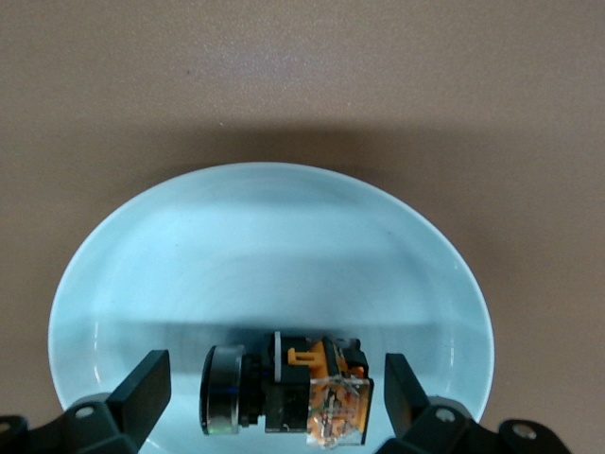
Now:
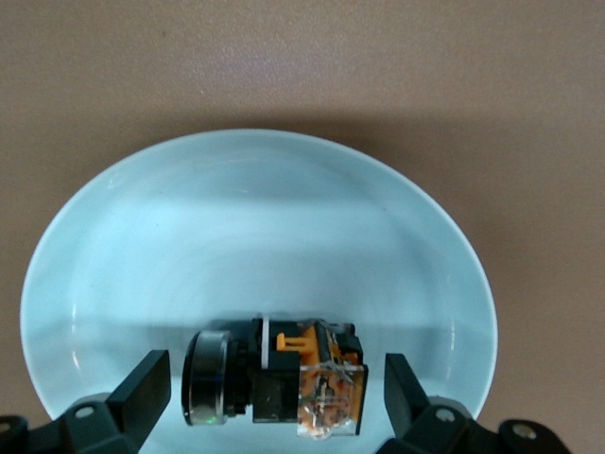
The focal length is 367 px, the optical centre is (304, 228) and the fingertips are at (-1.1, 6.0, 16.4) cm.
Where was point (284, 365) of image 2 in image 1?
[295, 378]
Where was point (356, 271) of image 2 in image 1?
[358, 284]
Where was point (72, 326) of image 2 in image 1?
[95, 336]
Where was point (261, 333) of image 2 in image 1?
[273, 346]
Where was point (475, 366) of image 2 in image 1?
[473, 371]
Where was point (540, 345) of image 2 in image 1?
[534, 347]
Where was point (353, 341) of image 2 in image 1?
[358, 356]
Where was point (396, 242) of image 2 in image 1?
[395, 255]
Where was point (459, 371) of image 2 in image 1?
[459, 376]
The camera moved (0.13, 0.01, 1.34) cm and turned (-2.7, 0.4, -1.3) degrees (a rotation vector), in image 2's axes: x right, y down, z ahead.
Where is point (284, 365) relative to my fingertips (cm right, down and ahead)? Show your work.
Same point in image 1: (295, 378)
Lens distortion: small
With the camera's turn undone = (295, 378) rotated by (2.7, -0.4, 1.3) degrees = (289, 358)
Parallax in y = 358 - 365 = -7 px, too small to triangulate
Estimated depth ~ 13.2 cm
Right of the camera = (x - centre x) * depth / focal length = (284 - 304) * 13.2 / 367 = -0.7 cm
Down from the camera = (y - centre y) * depth / focal length = (365 - 228) * 13.2 / 367 = 4.9 cm
From the fingertips = (right, down, depth) - fingertips = (-0.7, 4.9, 13.2) - (-1.1, 6.0, 16.4) = (0.4, -1.1, -3.2) cm
Between the fingers? maybe
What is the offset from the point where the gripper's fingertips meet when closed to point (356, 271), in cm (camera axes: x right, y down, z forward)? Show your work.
Same point in image 1: (358, 284)
Lens distortion: small
With the camera's turn undone = (358, 284) rotated by (2.7, -0.4, 1.3) degrees = (354, 268)
Parallax in y = 268 - 271 = -3 px, too small to triangulate
Estimated depth ~ 15.1 cm
Right of the camera = (x - centre x) * depth / focal length = (356 - 304) * 15.1 / 367 = 2.1 cm
Down from the camera = (y - centre y) * depth / focal length = (271 - 228) * 15.1 / 367 = 1.8 cm
From the fingertips = (right, down, depth) - fingertips = (2.1, 1.8, 15.1) - (-1.1, 6.0, 16.4) = (3.2, -4.2, -1.3) cm
Between the fingers? no
